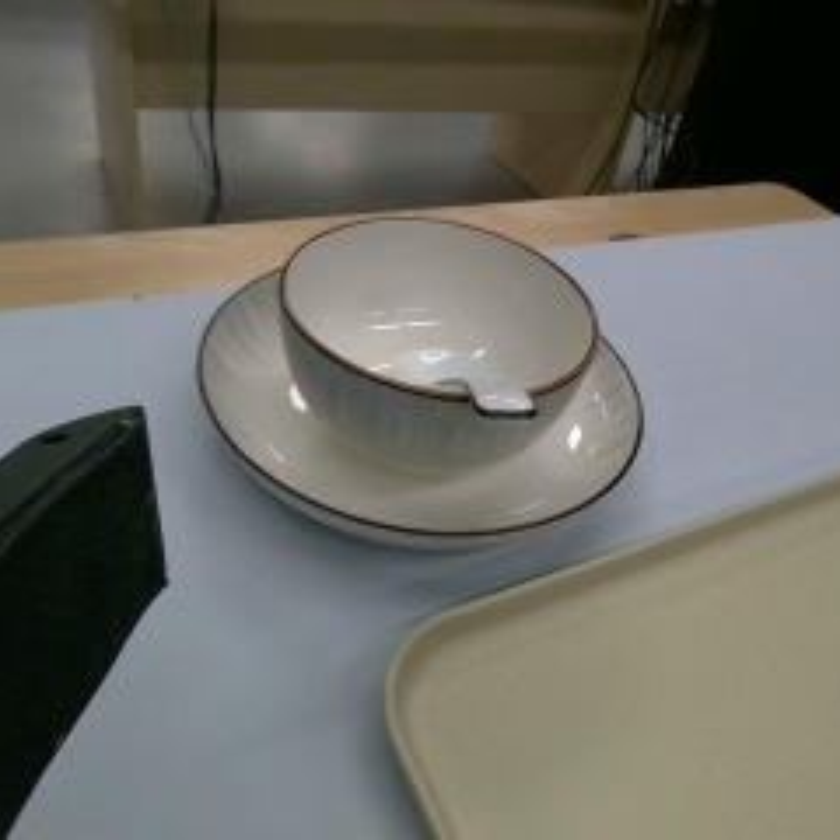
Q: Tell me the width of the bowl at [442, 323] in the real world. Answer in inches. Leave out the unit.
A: 4
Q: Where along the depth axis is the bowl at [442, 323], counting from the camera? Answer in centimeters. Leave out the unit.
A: 32
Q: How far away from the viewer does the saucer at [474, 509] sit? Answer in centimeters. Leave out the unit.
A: 28
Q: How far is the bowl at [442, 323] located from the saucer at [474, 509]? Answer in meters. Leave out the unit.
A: 0.08
